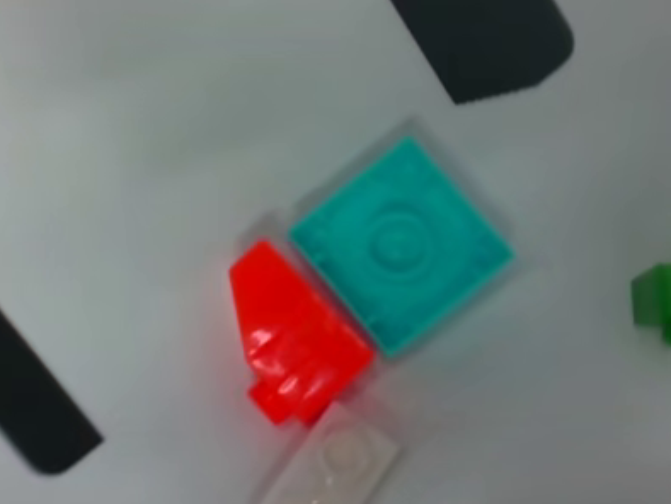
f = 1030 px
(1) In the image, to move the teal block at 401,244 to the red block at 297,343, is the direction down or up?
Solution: down
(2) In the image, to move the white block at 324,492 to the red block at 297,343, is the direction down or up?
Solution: up
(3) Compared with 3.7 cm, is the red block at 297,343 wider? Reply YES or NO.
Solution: NO
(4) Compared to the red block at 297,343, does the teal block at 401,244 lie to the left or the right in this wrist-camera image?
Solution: right
